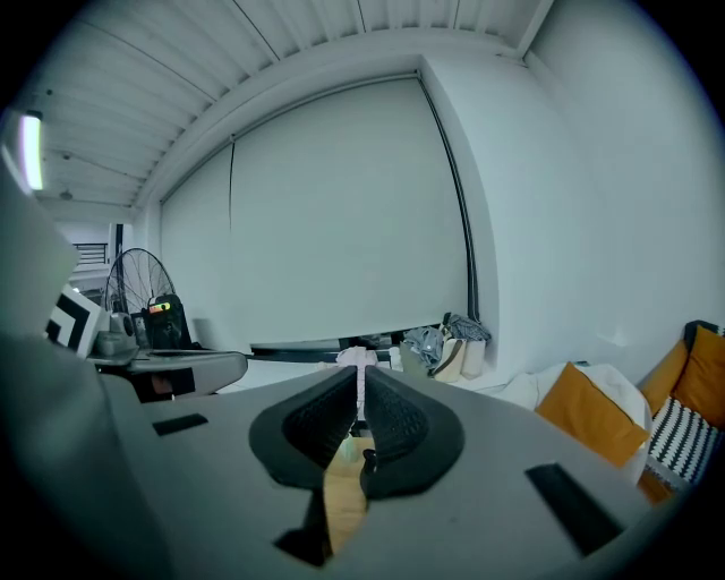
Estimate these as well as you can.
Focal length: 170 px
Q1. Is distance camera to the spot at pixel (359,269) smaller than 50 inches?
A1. Yep.

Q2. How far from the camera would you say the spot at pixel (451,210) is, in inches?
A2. 33.6 inches.

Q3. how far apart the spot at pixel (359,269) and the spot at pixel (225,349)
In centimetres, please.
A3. 129.1 centimetres.

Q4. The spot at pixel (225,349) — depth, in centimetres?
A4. 114.8 centimetres.

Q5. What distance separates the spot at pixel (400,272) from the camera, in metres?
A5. 0.929 metres.

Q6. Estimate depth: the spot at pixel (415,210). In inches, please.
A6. 34.4 inches.

